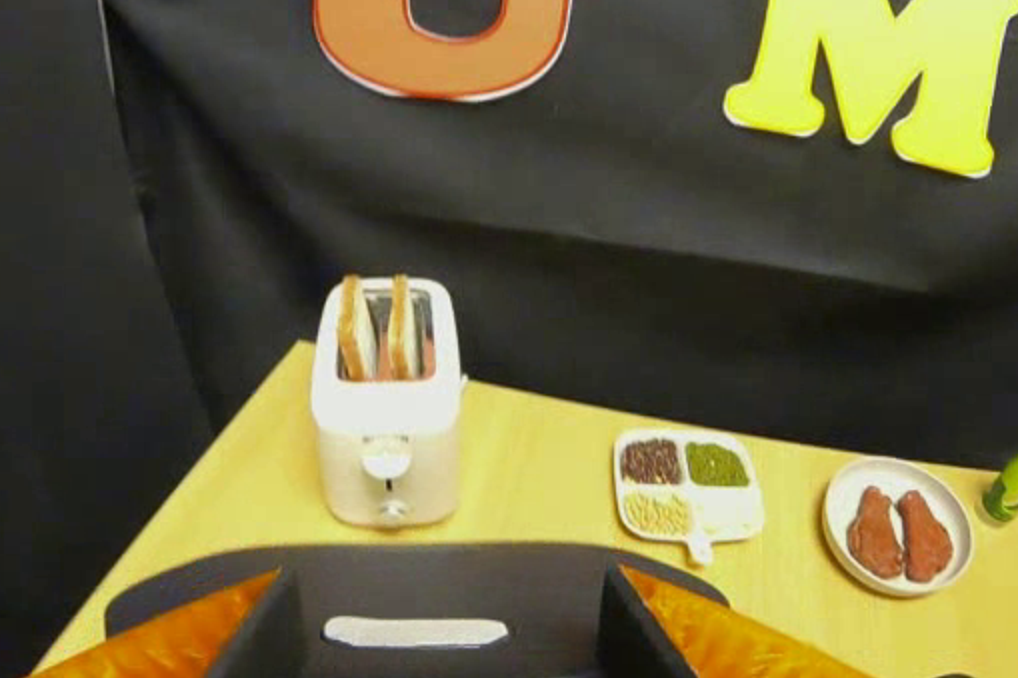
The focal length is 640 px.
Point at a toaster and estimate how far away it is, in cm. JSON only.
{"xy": [391, 433], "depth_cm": 44.7}
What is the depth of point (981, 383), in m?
0.666
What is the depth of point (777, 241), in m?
0.653
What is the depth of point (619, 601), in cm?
13.0
